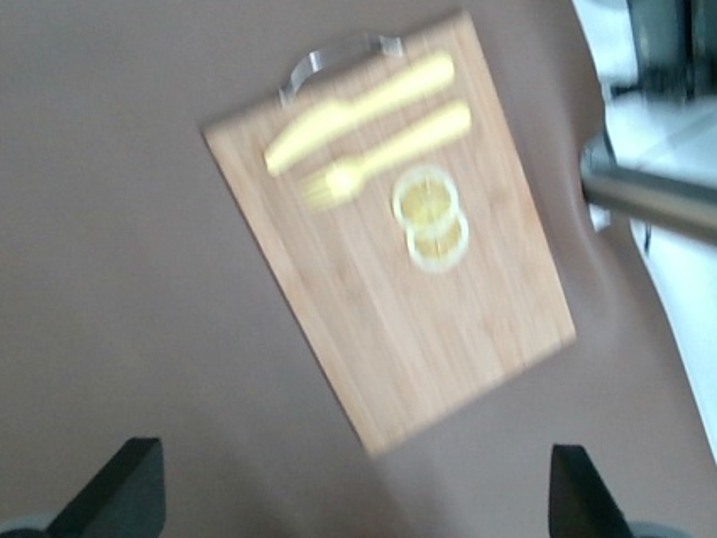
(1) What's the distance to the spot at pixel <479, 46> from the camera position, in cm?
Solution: 54.9cm
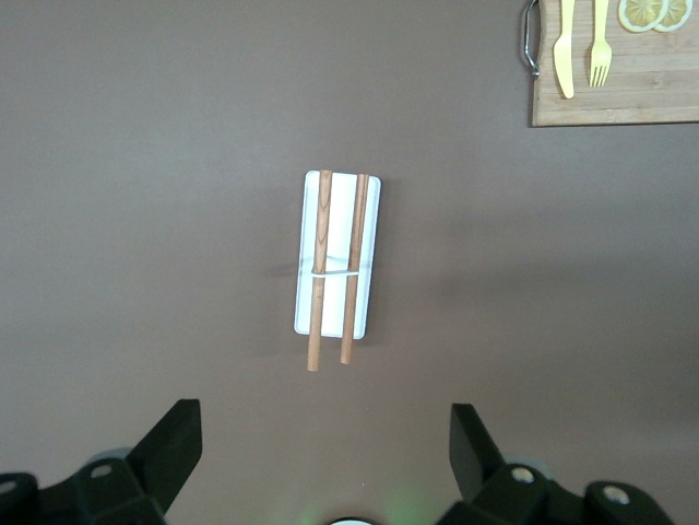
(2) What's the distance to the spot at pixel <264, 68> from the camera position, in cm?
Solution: 57.3cm
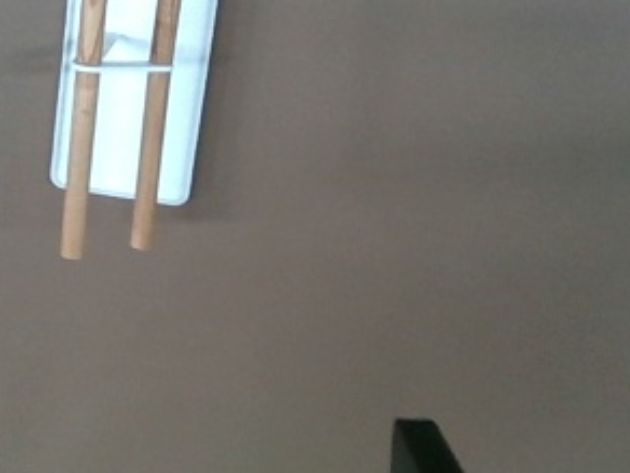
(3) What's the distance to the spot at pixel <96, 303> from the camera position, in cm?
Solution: 66.0cm
